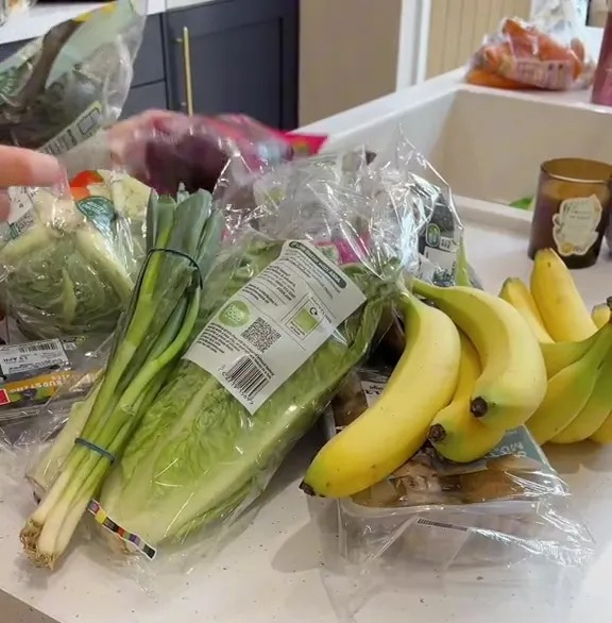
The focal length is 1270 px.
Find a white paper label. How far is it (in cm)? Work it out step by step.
Pixel: (274, 323)
Endpoints: (217, 379), (336, 266)
Apparent size = sqrt((336 - 217)^2 + (379 - 266)^2) = 164 px
Physical size ≈ 11.8 cm
Depth = focal length * physical size / apparent size = 1270 * 11.8 / 164 = 91.4 cm
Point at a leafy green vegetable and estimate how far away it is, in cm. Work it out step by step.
Pixel: (130, 367)
Endpoints: (37, 565), (209, 198)
Apparent size = sqrt((209 - 37)^2 + (565 - 198)^2) = 405 px
Physical size ≈ 29.1 cm
Depth = focal length * physical size / apparent size = 1270 * 29.1 / 405 = 91.3 cm
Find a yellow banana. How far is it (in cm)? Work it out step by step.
Pixel: (394, 409)
Endpoints: (333, 497), (452, 322)
Apparent size = sqrt((452 - 333)^2 + (497 - 322)^2) = 212 px
Physical size ≈ 14.4 cm
Depth = focal length * physical size / apparent size = 1270 * 14.4 / 212 = 86.3 cm
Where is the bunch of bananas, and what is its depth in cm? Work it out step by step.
Pixel: (440, 390)
Endpoints: (317, 494), (523, 318)
Apparent size = sqrt((523 - 317)^2 + (494 - 318)^2) = 271 px
Physical size ≈ 18.6 cm
Depth = focal length * physical size / apparent size = 1270 * 18.6 / 271 = 87.2 cm
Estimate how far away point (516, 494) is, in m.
0.846
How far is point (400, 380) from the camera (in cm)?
89.1
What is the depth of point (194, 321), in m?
0.928
